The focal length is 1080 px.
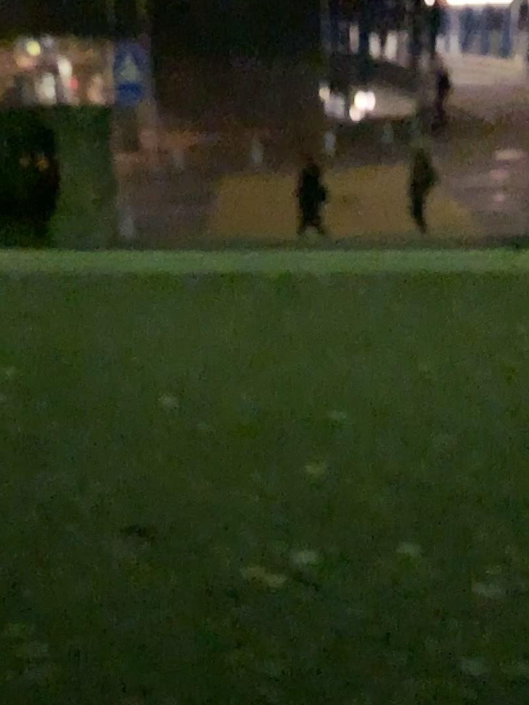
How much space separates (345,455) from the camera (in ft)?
13.4

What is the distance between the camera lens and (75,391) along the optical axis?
4912 millimetres

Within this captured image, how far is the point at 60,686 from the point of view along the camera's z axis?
260cm

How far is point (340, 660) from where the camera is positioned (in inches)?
106

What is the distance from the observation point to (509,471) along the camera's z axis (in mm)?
3906

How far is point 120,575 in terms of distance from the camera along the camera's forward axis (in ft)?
10.4

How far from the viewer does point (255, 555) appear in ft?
10.8

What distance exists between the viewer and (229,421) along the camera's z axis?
450cm

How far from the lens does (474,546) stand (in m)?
3.32

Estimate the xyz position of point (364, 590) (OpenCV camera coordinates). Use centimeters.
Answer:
(29, 68, 306)
